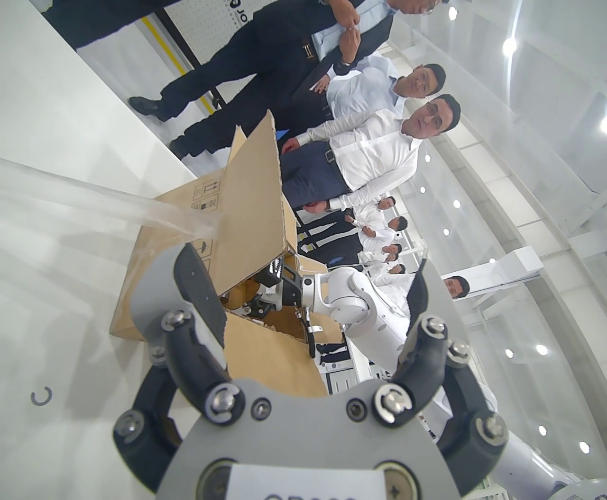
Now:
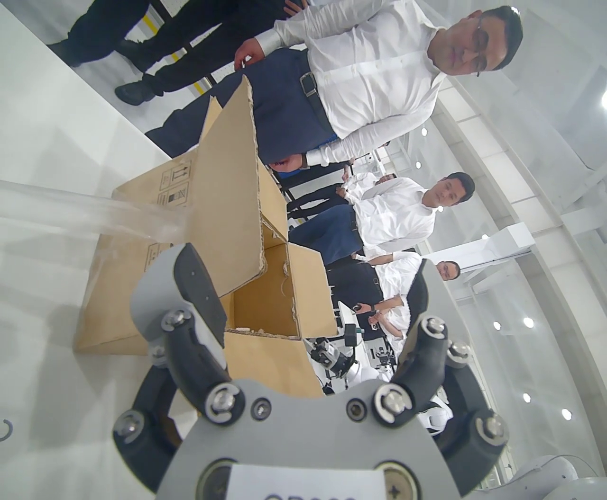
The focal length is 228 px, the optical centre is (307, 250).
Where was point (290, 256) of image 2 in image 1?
[299, 267]
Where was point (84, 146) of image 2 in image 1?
[129, 163]
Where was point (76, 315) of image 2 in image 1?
[114, 303]
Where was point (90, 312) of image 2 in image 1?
[127, 300]
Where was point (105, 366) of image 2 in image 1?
[134, 351]
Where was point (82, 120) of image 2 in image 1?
[128, 142]
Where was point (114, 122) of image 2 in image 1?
[153, 145]
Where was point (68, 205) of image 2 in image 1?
[131, 203]
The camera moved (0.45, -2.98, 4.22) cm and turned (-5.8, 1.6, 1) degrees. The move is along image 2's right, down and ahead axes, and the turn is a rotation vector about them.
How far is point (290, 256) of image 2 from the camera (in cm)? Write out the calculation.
Same point in image 1: (299, 267)
Lens distortion: small
With the camera's turn undone = (299, 267) rotated by (5.8, -1.6, -1) degrees = (293, 244)
Parallax in y = 244 − 256 = -12 px
Pixels from centre = 244 − 250 = -6 px
Depth = (focal length × move down − pixels from centre × move ahead) / parallax = (228 × (-2.98) − (-6) × 4.22) / (-12) = (-679.44 − (-25.32)) / (-12) = -654.12 / (-12) = 54.5 cm
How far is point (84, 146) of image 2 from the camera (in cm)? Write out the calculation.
Same point in image 1: (129, 163)
Lens distortion: too large to triangulate
Depth by eye ≈ 30.7 cm
